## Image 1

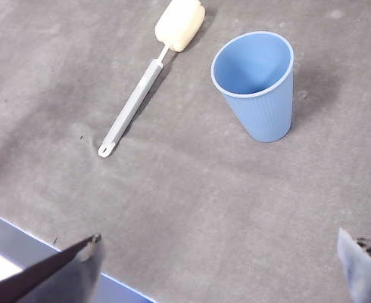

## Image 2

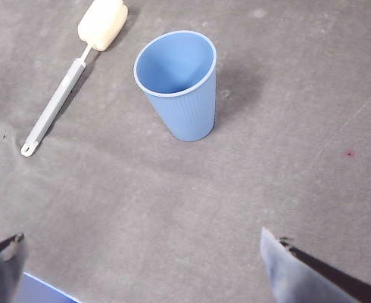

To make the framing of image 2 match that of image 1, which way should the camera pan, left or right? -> Left.
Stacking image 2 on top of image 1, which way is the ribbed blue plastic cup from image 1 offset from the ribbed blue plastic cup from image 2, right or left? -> Right.
